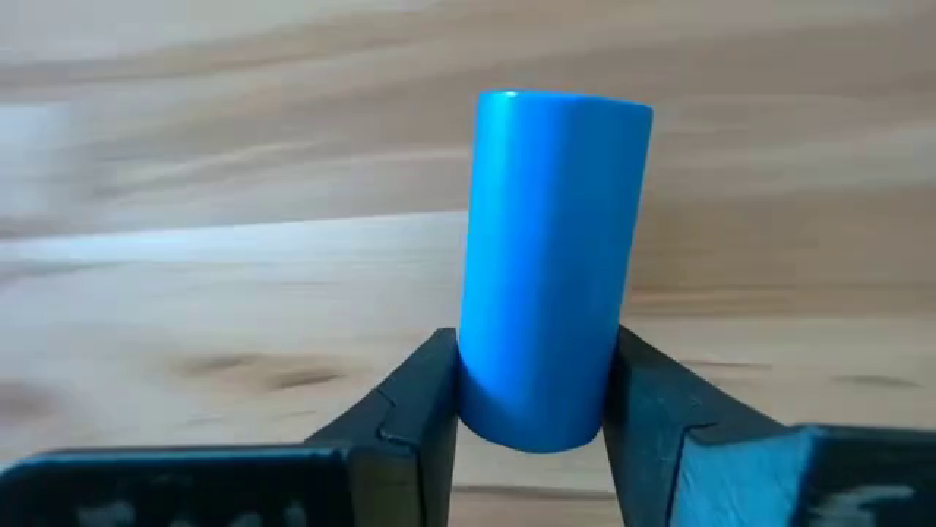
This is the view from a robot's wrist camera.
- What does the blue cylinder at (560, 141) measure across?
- About 2.7 cm, judging by the image.
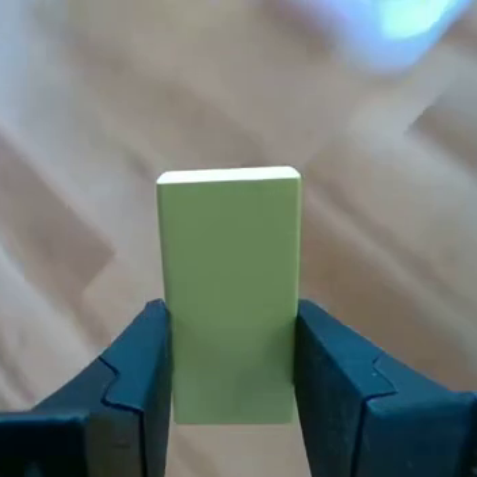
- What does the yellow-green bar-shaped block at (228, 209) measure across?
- About 2.8 cm, judging by the image.
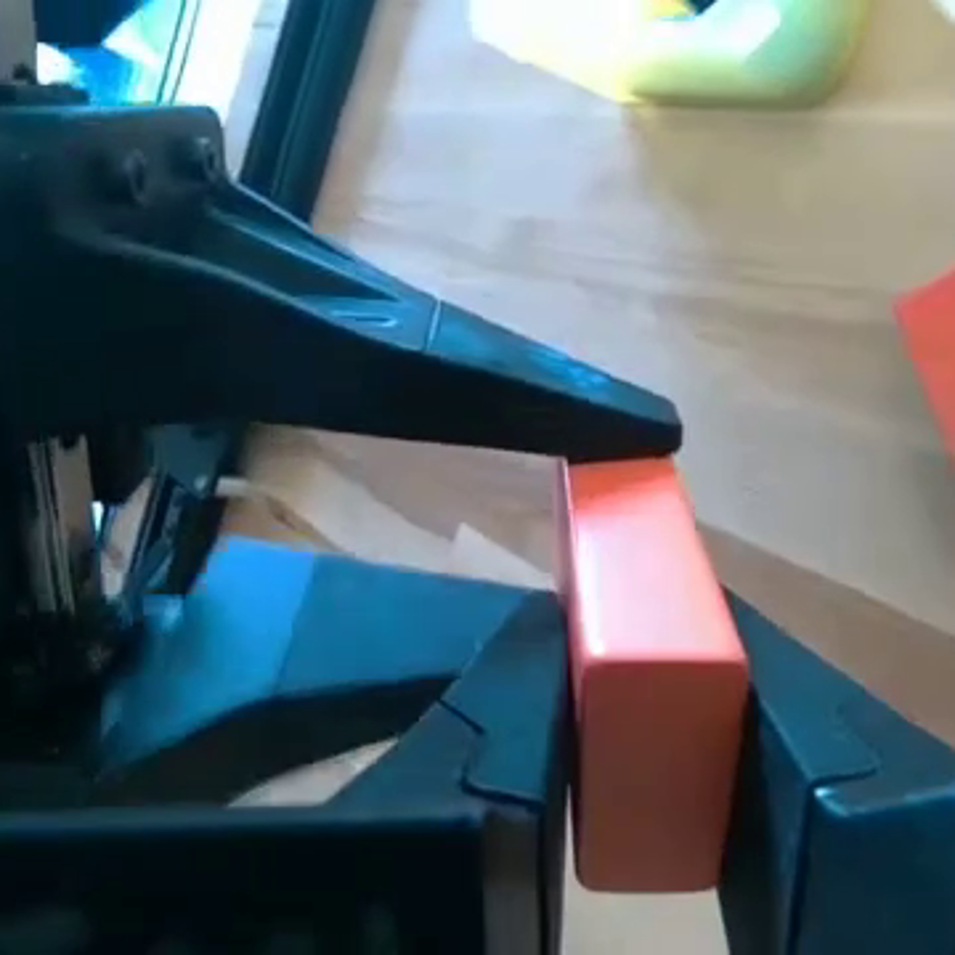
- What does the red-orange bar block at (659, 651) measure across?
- About 1.5 cm, judging by the image.
